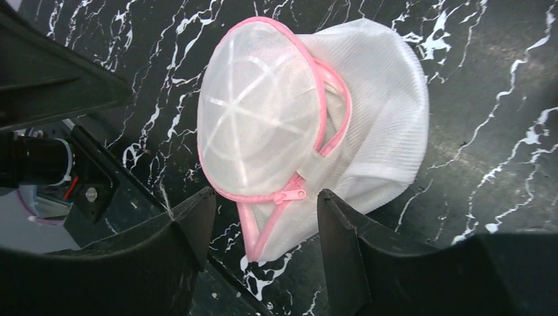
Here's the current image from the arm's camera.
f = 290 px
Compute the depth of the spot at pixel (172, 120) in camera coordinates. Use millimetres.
It's roughly 330 mm from the lens.
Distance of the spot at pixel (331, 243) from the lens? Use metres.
The camera is 0.110 m from the spot at pixel (331, 243).
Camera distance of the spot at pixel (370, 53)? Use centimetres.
Looks like 20.8 cm.
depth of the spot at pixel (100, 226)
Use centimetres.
37.0 cm, roughly.
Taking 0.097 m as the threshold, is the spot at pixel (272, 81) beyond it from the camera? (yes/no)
Yes
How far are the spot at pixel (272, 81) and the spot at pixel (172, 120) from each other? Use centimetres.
Looks like 16.2 cm.
